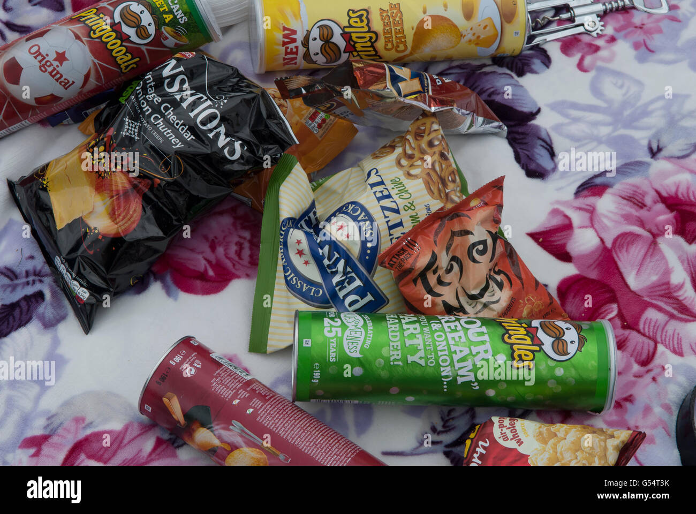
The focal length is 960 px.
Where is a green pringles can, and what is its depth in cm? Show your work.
Position in the image: (454, 361)
Endpoints: (295, 355), (615, 366)
Size in the image = √((615 − 295)² + (366 − 355)²) = 320 px
Real size ≈ 25.7 cm
Distance = focal length × real size ÷ size in the image = 960 × 25.7 ÷ 320 = 77.1 cm
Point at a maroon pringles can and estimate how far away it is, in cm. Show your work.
Position in the image: (238, 415)
Endpoints: (148, 377), (382, 463)
Size in the image = √((382 − 148)² + (463 − 377)²) = 249 px
Real size ≈ 20.1 cm
Distance = focal length × real size ÷ size in the image = 960 × 20.1 ÷ 249 = 77.5 cm
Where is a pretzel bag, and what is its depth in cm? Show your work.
Position in the image: (345, 231)
Endpoints: (249, 346), (443, 137)
Size in the image = √((443 − 249)² + (346 − 137)²) = 285 px
Real size ≈ 24.6 cm
Distance = focal length × real size ÷ size in the image = 960 × 24.6 ÷ 285 = 82.9 cm
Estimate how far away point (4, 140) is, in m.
0.878
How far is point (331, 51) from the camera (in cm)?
88.8
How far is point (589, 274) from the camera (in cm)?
87.8
